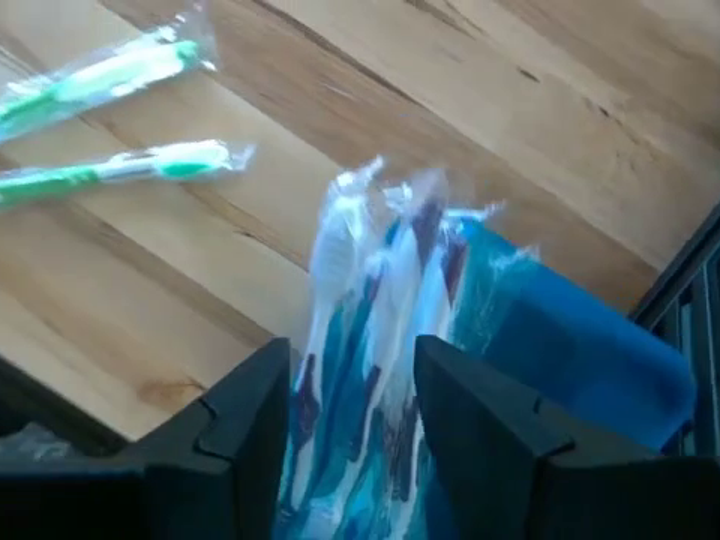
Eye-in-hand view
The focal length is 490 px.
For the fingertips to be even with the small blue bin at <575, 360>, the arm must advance 0.053 meters.
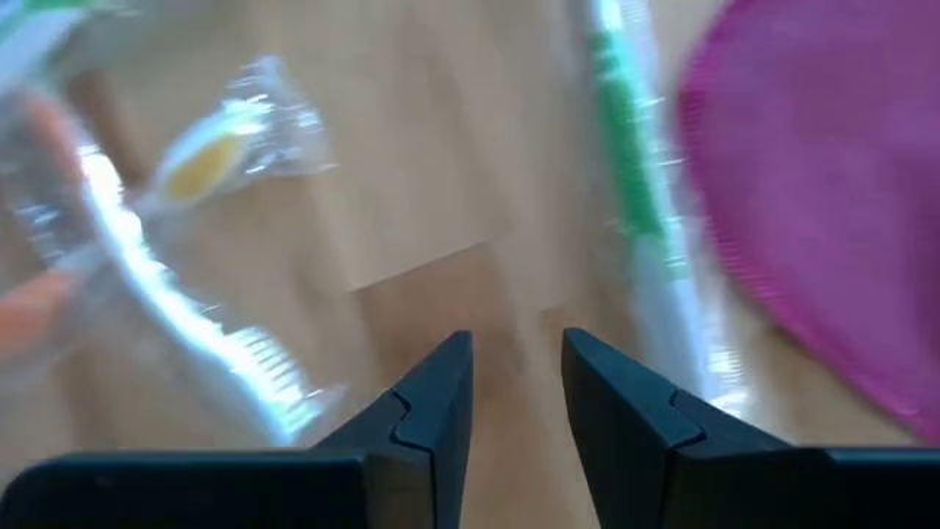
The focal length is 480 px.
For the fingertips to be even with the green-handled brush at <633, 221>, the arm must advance 0.018 meters.
